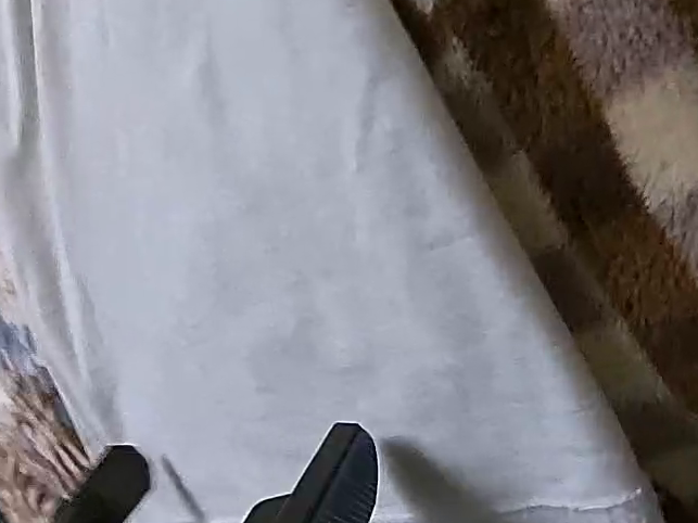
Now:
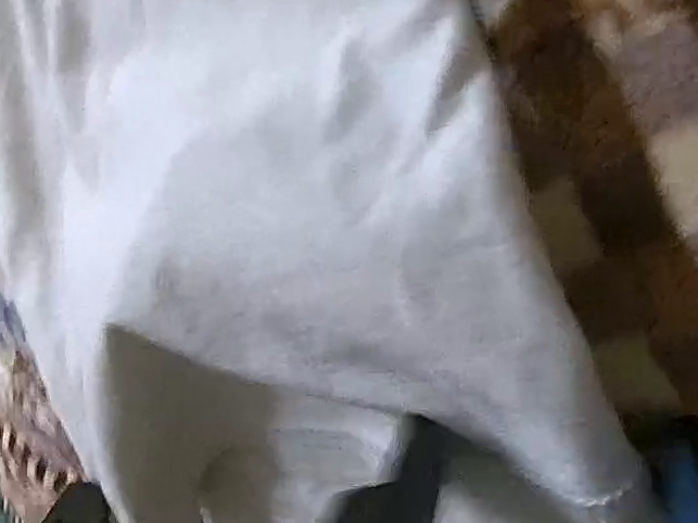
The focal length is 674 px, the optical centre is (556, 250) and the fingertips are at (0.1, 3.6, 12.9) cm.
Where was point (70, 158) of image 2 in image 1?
[59, 172]
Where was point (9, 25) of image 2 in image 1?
[1, 44]
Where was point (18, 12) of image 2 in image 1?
[10, 31]
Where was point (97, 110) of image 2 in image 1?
[80, 121]
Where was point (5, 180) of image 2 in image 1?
[3, 198]
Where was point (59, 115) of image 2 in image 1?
[46, 129]
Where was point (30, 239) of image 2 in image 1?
[27, 256]
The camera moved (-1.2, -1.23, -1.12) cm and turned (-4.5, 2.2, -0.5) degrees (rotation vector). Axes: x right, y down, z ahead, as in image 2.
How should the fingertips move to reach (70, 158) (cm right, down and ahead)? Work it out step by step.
In image 1: (59, 172)
Lens distortion: too large to triangulate
Depth ≈ 15.6 cm
Right of the camera ≈ -14.1 cm
Down from the camera ≈ -2.6 cm
Offset = (right, down, depth) − fingertips = (-14.1, -2.6, 15.6) − (0.1, 3.6, 12.9) = (-14.2, -6.2, 2.7) cm
If I closed now, would that point be between the fingertips? no
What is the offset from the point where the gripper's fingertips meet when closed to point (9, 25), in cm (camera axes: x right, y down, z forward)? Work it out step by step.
In image 1: (1, 44)
Lens distortion: too large to triangulate
Depth ≈ 15.3 cm
Right of the camera ≈ -17.6 cm
Down from the camera ≈ -7.2 cm
Offset = (right, down, depth) − fingertips = (-17.6, -7.2, 15.3) − (0.1, 3.6, 12.9) = (-17.7, -10.8, 2.4) cm
If I closed now, would that point be between the fingertips? no
